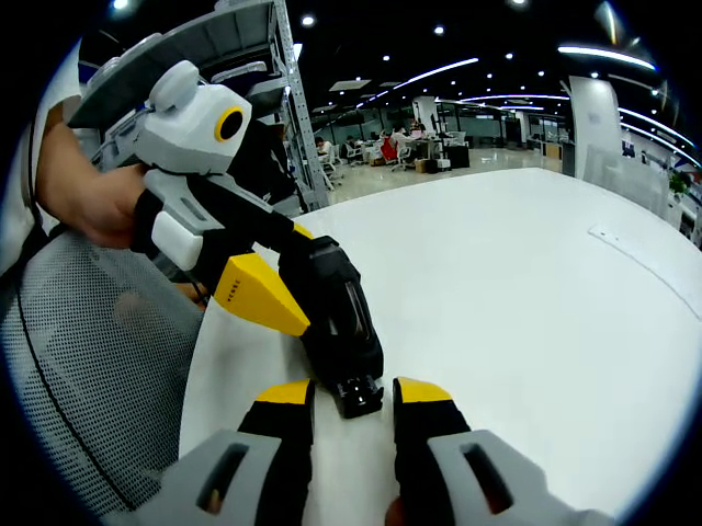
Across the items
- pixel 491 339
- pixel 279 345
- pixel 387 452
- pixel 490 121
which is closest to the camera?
pixel 387 452

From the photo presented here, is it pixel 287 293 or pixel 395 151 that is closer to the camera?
pixel 287 293

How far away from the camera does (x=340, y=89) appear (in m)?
4.46

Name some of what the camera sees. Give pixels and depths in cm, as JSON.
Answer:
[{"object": "blade hook", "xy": [360, 390], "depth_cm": 12.5}]

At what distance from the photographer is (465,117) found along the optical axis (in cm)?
469.4

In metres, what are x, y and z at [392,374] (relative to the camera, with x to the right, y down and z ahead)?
(0.025, 0.072, 0.148)

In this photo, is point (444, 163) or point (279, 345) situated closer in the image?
point (279, 345)

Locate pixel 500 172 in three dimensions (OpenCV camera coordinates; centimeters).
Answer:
(49.5, -33.4, 63.0)

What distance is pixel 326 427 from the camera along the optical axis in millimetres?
121

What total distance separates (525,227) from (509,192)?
0.22 metres

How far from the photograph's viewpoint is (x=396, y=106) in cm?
506.8

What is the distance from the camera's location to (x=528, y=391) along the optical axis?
0.10 metres

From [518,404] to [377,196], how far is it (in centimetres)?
51.5

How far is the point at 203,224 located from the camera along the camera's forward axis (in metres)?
0.10

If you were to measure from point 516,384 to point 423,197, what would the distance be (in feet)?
1.42

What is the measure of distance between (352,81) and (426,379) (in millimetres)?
6150

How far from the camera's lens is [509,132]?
179.83 inches

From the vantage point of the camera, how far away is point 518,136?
14.801ft
